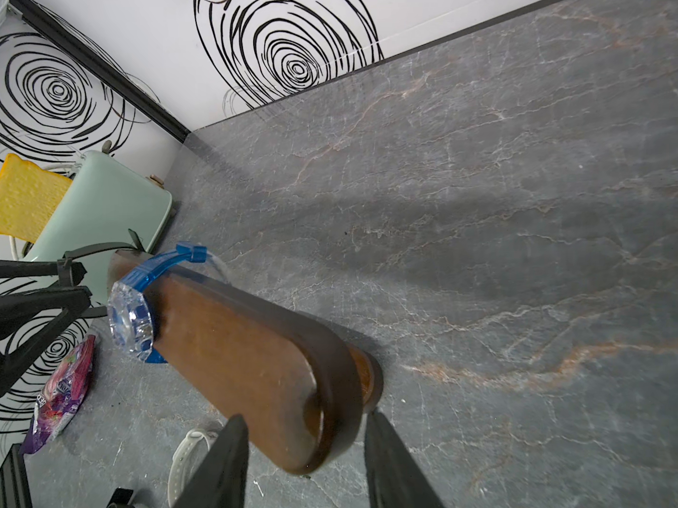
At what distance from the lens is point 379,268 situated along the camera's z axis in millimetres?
292

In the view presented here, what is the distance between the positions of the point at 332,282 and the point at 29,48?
29.97 inches

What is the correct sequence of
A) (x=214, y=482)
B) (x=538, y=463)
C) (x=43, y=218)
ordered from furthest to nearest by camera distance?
(x=43, y=218) → (x=538, y=463) → (x=214, y=482)

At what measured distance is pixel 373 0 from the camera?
1.271 feet

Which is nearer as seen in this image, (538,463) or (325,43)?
(538,463)

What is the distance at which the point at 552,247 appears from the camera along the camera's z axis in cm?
22.7

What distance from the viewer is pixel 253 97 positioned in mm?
604

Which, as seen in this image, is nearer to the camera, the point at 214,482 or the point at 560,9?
the point at 214,482

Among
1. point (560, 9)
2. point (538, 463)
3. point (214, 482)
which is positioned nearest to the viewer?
point (214, 482)

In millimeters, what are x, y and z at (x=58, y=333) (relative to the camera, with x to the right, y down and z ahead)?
(-203, 53, 211)

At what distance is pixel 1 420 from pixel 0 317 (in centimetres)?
65.4

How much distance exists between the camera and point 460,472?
0.668 ft

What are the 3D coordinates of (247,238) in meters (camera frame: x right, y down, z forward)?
(-0.127, -0.021, 0.426)

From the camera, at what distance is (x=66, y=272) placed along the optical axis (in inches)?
8.72

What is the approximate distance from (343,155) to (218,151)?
1.080ft

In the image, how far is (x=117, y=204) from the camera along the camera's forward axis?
0.51 m

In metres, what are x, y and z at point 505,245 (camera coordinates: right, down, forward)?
(0.118, -0.006, 0.243)

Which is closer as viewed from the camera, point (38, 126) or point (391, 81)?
point (391, 81)

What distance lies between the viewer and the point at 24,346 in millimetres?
198

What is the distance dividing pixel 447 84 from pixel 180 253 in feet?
0.99

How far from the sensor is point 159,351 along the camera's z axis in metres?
0.17

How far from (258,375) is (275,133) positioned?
0.45 meters

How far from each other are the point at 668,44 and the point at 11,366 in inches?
19.18
